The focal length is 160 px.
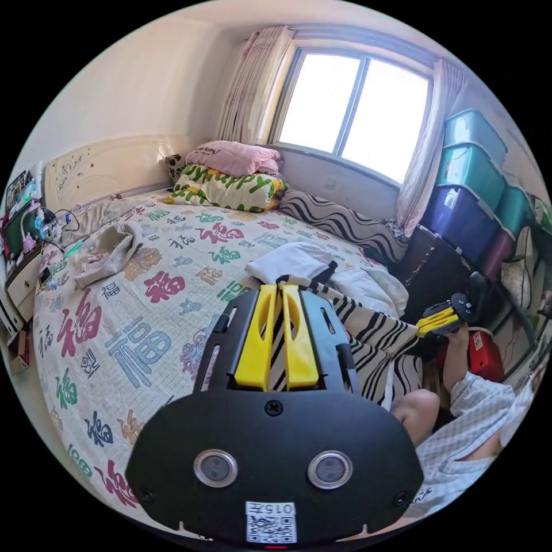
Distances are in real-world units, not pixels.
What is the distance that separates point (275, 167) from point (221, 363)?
155.4 cm

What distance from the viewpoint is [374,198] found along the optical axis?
119.4cm

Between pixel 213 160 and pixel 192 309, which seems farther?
pixel 213 160

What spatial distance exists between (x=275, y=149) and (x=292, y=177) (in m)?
0.400

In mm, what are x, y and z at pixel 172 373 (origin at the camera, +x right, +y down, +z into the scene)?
(-226, 195, 266)

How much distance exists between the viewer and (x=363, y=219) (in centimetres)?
106.5

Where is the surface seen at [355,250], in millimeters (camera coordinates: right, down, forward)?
(540, -217, 1043)

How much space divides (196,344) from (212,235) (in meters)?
0.553

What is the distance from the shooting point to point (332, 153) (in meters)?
1.294

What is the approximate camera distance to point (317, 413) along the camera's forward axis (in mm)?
43

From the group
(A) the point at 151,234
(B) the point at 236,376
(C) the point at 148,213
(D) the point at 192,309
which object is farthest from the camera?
(C) the point at 148,213

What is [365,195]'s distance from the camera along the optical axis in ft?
4.001

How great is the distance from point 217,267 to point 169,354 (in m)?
0.340

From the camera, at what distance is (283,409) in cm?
4.5

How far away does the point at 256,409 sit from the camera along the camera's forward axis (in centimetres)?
4.5

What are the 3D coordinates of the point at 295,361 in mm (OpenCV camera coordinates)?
(8, 36, 68)

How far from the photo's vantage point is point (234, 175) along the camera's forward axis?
112.2 centimetres

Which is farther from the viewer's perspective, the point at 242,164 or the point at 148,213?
the point at 242,164

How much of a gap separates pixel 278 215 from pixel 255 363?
1.259 meters

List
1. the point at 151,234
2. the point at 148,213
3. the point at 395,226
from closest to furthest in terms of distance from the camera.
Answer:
the point at 151,234
the point at 148,213
the point at 395,226

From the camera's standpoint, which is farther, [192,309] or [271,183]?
[271,183]

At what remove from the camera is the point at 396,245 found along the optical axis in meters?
1.002

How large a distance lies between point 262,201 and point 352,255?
2.379 ft
